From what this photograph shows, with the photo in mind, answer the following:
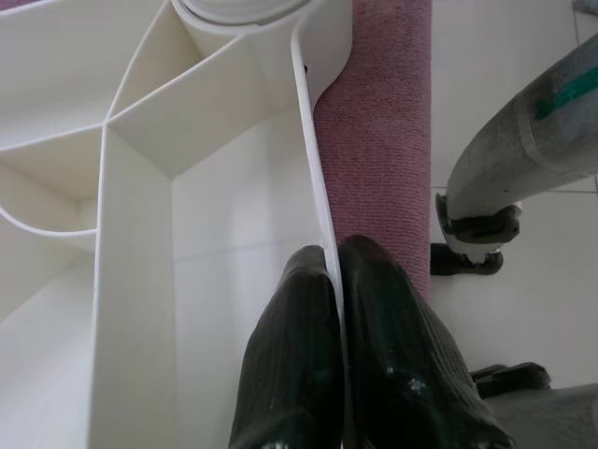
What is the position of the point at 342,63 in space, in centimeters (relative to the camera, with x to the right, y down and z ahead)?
(1.6, -6.3, 14.9)

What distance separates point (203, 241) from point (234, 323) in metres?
0.034

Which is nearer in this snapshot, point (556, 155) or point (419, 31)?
point (419, 31)

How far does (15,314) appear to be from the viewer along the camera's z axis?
0.541 ft

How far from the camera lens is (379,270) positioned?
0.072m

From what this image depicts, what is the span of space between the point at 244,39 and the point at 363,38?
5.8cm

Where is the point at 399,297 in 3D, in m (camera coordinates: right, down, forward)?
(0.017, 0.013, 0.066)

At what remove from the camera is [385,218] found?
132 mm

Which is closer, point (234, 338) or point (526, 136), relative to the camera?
point (234, 338)

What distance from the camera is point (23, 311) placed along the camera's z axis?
0.539ft

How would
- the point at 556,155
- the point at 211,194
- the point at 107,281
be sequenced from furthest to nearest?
the point at 556,155 → the point at 211,194 → the point at 107,281

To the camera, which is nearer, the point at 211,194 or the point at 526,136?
the point at 211,194

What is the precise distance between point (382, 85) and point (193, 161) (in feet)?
0.270

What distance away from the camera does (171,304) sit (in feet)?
0.452

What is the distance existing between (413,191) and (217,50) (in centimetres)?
8.7

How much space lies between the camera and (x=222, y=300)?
0.446 ft

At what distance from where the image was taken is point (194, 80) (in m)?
0.131

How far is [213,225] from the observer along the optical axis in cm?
14.8

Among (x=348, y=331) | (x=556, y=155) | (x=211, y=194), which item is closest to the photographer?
(x=348, y=331)

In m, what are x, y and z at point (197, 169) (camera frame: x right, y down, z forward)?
(-0.044, -0.023, 0.159)

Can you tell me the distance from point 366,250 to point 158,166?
0.109 m

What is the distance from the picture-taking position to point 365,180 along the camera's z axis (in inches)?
5.44

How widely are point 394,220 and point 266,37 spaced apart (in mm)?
74
